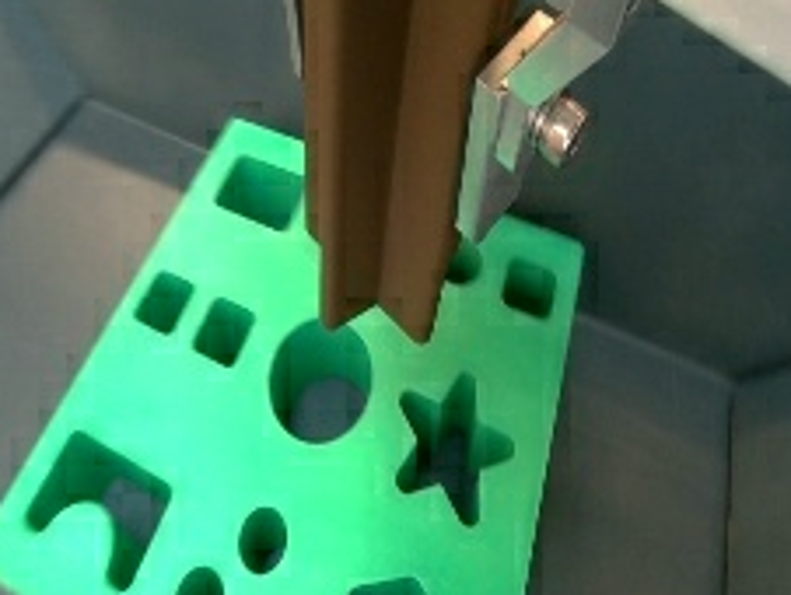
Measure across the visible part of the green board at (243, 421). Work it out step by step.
Actual size ≈ 23.1 cm
Endpoints: (86, 365), (534, 526)
Size in the image = √((534 - 86)² + (526 - 365)²) = 476 px
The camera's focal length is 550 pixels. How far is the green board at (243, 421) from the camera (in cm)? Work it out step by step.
Distance from the camera = focal length × actual size / size in the image = 550 × 23.1 / 476 = 26.7 cm
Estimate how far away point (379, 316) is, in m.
0.294
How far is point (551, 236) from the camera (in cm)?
31.4
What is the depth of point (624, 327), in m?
0.338
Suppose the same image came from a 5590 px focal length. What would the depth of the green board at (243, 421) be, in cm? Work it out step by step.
Distance from the camera = focal length × actual size / size in the image = 5590 × 23.1 / 476 = 271.3 cm
